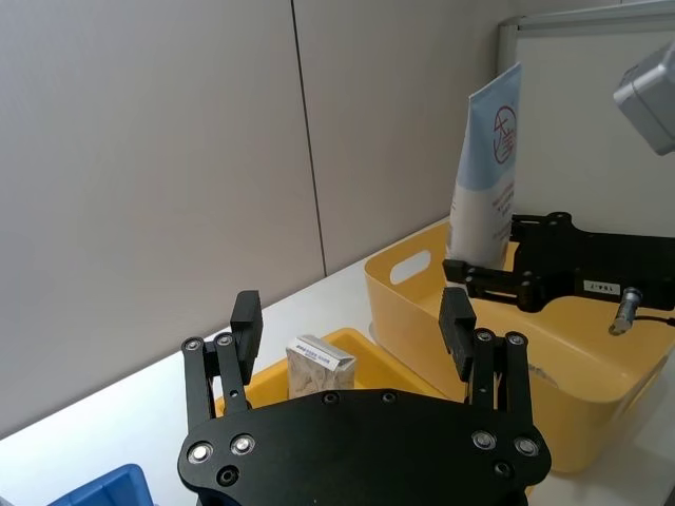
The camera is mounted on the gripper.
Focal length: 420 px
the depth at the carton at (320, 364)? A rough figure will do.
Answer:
Roughly 0.37 m.
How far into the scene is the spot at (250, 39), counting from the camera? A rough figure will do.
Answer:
Looks like 0.49 m.
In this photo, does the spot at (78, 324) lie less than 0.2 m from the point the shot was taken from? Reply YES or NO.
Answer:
NO
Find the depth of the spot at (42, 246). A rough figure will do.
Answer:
Somewhere near 0.41 m.
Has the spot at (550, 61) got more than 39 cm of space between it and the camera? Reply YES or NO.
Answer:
YES
